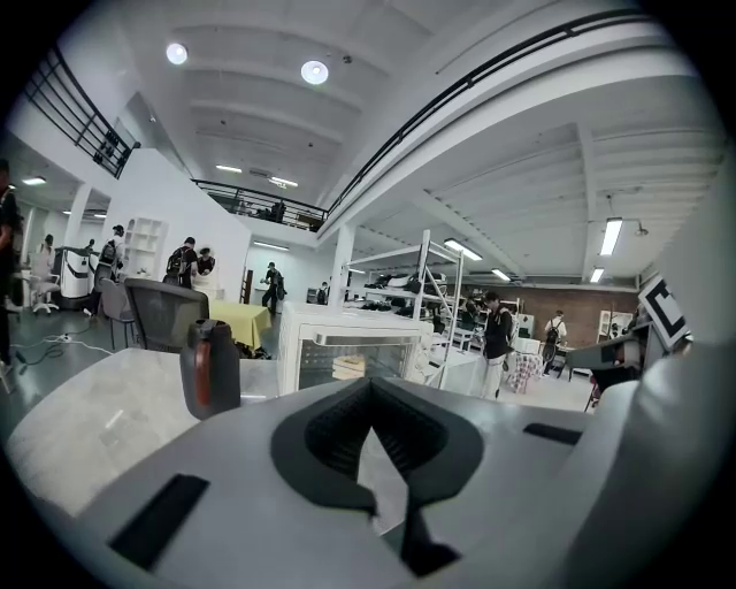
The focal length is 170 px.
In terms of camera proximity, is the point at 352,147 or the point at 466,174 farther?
the point at 352,147

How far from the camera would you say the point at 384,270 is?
303.1cm

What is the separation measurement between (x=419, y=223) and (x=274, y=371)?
331.3 centimetres

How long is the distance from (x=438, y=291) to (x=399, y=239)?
2.96 metres

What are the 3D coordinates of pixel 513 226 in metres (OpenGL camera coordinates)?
(2.427, 1.144, -2.300)

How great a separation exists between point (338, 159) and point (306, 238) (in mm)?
2776

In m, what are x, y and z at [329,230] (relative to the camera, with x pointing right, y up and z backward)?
(-0.924, 1.524, -3.960)

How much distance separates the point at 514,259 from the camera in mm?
3648

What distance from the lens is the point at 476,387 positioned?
2.24 metres

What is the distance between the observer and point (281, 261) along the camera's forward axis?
4888 mm

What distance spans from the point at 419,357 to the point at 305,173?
748.2cm

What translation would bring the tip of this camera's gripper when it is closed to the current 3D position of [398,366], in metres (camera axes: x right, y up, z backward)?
(0.088, -0.175, -0.413)

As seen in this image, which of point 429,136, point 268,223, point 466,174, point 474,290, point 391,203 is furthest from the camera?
point 474,290

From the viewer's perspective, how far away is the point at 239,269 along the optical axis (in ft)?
9.90

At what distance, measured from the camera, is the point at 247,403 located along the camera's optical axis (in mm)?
356

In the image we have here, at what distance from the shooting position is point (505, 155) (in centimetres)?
114.9

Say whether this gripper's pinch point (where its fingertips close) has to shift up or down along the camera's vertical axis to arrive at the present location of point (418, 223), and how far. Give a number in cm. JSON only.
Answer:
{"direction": "up", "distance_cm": 141.1}

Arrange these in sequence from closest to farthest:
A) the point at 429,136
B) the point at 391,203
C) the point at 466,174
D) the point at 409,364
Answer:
the point at 409,364, the point at 429,136, the point at 466,174, the point at 391,203

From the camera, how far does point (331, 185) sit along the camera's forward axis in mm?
5328

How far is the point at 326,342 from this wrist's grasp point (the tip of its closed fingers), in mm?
219

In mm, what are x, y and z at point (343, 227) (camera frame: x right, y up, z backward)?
(-467, 1259, -3115)

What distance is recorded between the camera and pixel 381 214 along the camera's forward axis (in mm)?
3006

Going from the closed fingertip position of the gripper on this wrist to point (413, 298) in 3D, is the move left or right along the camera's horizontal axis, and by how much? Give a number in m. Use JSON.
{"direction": "right", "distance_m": 0.375}

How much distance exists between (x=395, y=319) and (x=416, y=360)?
14.2cm

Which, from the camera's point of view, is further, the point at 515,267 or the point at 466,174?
the point at 515,267

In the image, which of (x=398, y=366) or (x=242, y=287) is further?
(x=242, y=287)

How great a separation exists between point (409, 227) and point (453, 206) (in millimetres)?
1139
